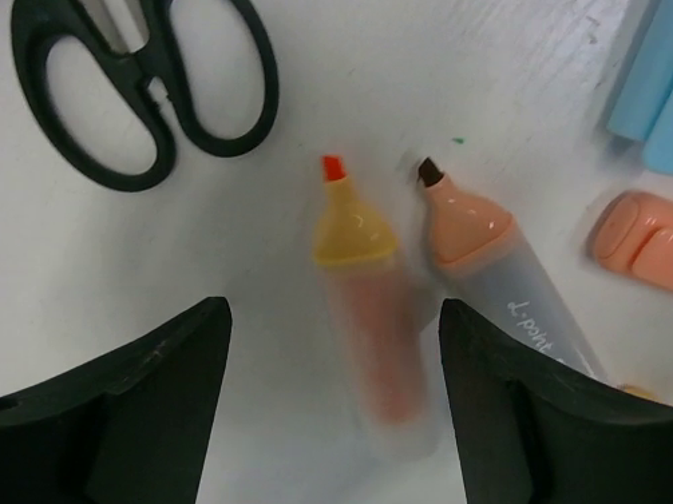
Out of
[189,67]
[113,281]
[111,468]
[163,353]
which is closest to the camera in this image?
[111,468]

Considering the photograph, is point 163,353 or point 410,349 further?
point 410,349

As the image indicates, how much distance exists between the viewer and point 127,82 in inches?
4.78

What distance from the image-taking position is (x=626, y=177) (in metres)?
0.14

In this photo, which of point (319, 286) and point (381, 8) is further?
point (319, 286)

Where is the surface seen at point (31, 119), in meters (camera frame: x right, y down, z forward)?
(-0.075, -0.032, 0.129)

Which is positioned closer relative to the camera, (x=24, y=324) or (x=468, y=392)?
(x=468, y=392)

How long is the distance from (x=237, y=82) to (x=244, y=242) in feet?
0.14

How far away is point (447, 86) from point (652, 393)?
12.5 centimetres

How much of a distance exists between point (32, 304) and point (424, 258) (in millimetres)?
115

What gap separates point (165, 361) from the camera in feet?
0.33

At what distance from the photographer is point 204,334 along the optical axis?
0.13m

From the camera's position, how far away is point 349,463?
7.29 inches

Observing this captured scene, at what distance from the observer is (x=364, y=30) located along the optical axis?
0.12 meters

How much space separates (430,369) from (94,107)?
120 mm

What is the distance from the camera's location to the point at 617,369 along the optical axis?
0.17m

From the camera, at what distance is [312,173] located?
0.444 feet

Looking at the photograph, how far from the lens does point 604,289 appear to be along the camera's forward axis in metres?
0.15

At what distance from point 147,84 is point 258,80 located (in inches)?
1.03

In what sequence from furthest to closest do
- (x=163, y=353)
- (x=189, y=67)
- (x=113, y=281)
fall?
1. (x=113, y=281)
2. (x=189, y=67)
3. (x=163, y=353)

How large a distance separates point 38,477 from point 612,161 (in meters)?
0.14

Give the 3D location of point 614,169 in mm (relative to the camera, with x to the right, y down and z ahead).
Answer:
(73, -22, 134)

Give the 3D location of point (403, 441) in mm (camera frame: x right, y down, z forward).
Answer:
(23, 66, 180)
